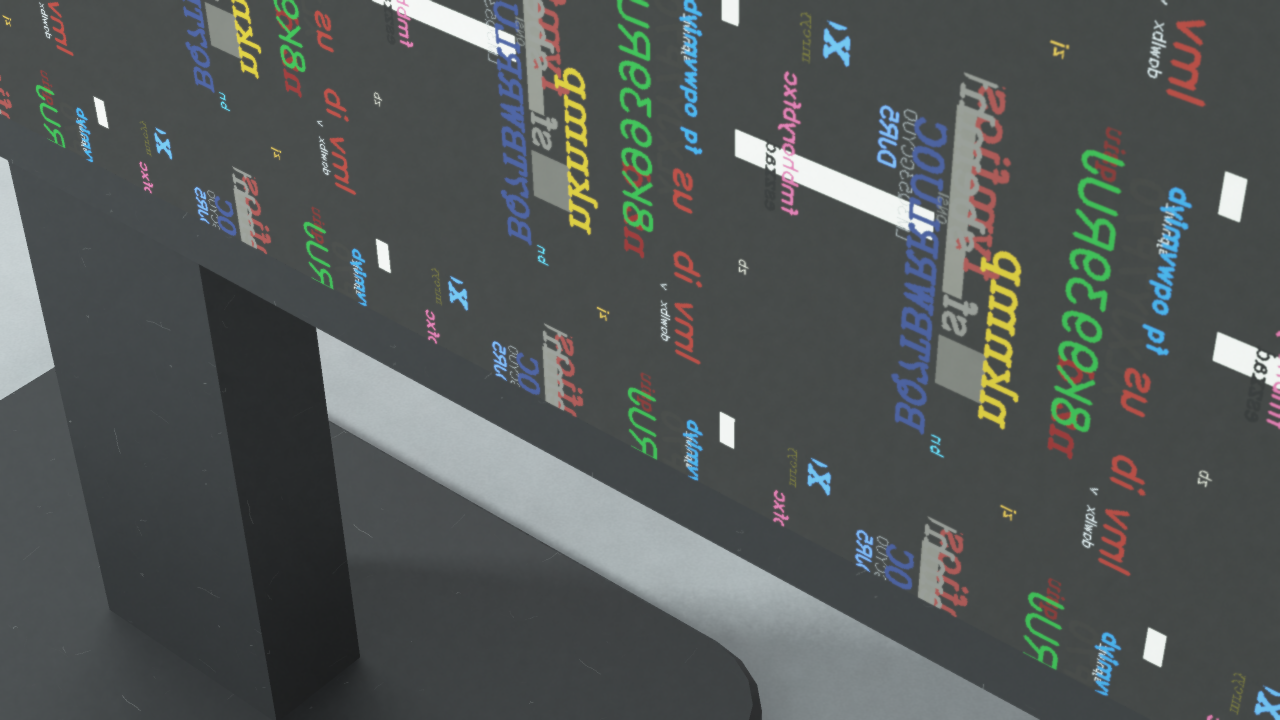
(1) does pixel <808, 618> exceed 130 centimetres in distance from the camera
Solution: No
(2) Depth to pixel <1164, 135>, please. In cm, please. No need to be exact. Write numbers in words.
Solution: Twenty-four centimetres
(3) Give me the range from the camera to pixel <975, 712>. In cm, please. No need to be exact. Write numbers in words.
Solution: Fifty centimetres
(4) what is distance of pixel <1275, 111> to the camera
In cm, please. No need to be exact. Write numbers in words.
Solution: Twenty-three centimetres
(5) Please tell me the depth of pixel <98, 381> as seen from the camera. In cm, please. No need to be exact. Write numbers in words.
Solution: Forty-six centimetres
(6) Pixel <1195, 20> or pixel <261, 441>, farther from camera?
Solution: Pixel <261, 441>
